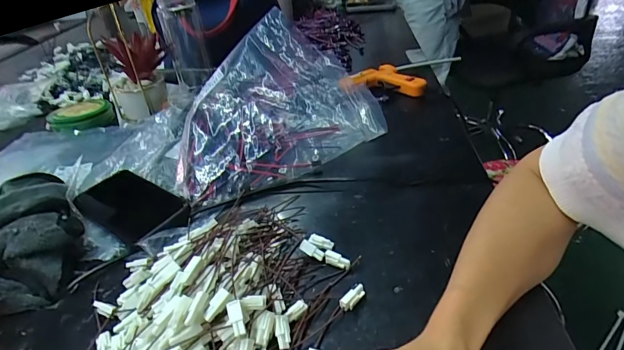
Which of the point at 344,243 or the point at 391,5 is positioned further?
the point at 391,5

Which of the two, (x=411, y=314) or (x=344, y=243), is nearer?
(x=411, y=314)

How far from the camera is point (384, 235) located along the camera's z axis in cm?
39.1

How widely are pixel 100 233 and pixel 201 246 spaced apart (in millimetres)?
174

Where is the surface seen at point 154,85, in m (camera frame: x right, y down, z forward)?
(-0.272, -0.154, 0.660)

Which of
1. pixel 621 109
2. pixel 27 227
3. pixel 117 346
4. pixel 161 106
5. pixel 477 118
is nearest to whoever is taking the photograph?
pixel 621 109

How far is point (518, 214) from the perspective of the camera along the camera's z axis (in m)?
0.31

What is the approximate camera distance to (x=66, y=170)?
1.827 feet

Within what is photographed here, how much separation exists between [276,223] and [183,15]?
16.99 inches

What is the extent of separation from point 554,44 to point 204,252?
1656 millimetres

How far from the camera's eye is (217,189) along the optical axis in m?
0.47

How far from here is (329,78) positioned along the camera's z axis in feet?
1.94

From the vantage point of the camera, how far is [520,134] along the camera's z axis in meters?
2.01

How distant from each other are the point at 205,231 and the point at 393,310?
18.9cm

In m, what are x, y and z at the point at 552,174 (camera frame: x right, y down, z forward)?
(0.198, -0.001, 0.314)

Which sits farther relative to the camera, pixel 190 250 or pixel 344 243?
pixel 344 243

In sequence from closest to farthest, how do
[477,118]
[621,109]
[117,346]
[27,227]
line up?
[621,109], [117,346], [27,227], [477,118]

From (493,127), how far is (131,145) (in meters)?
1.75

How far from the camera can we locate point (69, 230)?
0.39m

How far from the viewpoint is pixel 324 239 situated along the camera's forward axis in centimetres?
38.1

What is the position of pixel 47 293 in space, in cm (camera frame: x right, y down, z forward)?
(-25.9, 11.6, 37.4)

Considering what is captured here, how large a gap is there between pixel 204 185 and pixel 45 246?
0.17 meters

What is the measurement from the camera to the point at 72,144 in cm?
62.5
